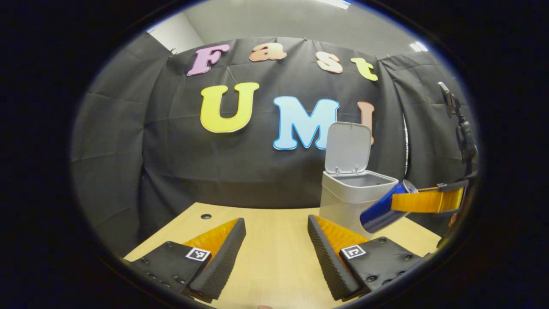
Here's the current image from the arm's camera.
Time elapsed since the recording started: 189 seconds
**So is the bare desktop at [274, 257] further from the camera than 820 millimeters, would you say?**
No

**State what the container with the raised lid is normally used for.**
Holding rubbish

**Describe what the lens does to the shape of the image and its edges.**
Fisheye distortion with dark edges

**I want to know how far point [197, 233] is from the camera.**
The camera sees point [197, 233] at a depth of 430 millimeters.

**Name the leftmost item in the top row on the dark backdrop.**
It is a purple letter F.

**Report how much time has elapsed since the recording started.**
189 seconds have elapsed since the recording started.

